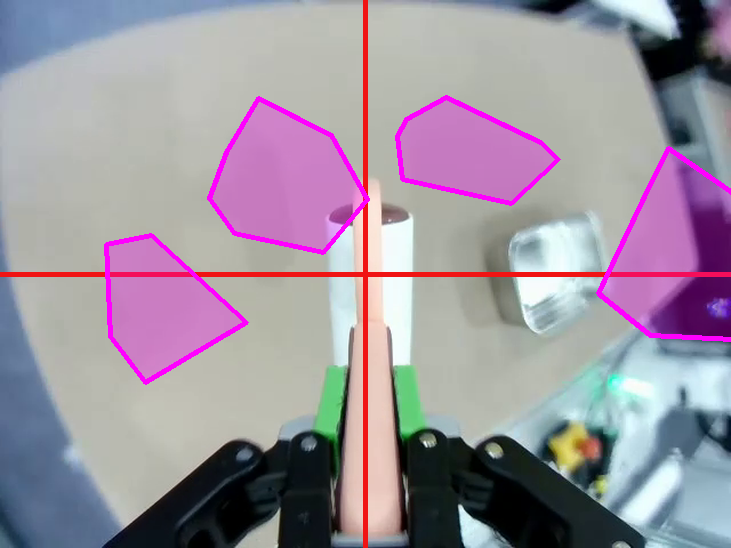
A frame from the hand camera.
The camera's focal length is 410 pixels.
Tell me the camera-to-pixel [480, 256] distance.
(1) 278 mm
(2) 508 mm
(2)
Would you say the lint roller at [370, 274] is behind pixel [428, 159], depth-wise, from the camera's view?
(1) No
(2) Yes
(1)
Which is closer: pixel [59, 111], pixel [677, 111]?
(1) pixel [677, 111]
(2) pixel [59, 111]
(2)
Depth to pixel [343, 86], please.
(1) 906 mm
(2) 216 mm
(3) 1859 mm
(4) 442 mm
(4)
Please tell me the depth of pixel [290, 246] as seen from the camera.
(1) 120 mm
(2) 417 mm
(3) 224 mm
(2)
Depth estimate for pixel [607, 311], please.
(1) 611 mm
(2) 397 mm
(1)
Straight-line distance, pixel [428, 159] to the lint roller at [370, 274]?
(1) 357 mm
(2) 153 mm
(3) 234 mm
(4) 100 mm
(1)
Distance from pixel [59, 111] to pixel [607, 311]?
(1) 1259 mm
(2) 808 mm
(2)
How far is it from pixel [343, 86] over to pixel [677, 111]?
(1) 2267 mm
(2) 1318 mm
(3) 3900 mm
(1)
